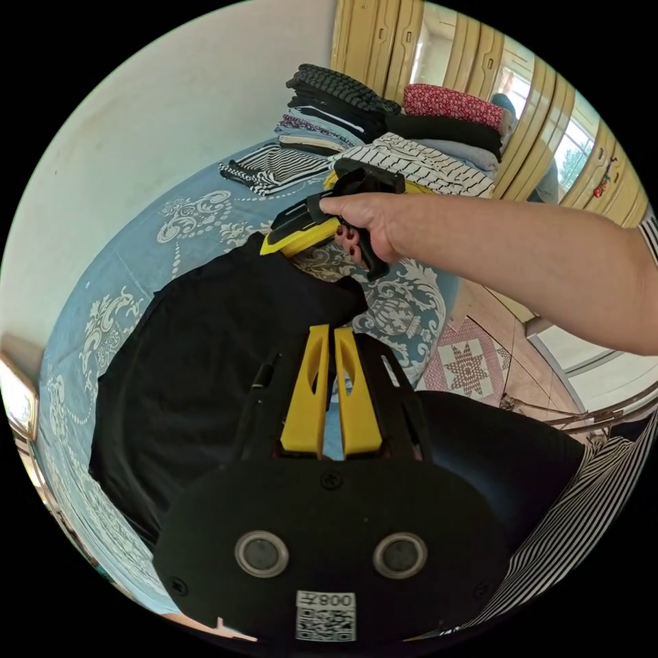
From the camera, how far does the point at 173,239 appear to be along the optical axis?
0.345 m

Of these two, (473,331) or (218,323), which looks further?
(473,331)

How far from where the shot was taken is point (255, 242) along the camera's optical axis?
0.317 metres

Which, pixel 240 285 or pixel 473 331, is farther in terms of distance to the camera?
pixel 473 331

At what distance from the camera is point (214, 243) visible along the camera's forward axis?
0.342 m

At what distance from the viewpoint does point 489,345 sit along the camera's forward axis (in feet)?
3.353

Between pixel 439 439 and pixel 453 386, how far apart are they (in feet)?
2.886

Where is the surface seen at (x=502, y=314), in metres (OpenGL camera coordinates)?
(1.335, 0.153, -1.139)

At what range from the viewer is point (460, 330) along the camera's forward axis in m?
1.035

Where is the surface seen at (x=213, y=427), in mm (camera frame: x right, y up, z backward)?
(-157, -125, -211)

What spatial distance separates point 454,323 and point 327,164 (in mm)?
1075

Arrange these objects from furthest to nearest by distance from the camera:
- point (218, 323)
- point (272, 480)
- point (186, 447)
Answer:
point (218, 323) → point (186, 447) → point (272, 480)

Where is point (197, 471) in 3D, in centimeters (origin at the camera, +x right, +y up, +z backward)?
(-18.3, -18.7, -18.2)

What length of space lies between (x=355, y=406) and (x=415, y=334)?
25.2 cm

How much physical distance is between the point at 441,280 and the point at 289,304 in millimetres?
304

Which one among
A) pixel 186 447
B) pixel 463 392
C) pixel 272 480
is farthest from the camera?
pixel 463 392

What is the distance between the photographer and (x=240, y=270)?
308 millimetres

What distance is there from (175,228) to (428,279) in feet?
2.053

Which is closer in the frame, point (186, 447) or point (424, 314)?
point (186, 447)

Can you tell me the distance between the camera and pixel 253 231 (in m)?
0.360

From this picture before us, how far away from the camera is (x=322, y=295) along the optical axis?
0.280 metres

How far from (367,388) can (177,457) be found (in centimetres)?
29.9

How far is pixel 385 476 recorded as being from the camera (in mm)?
47
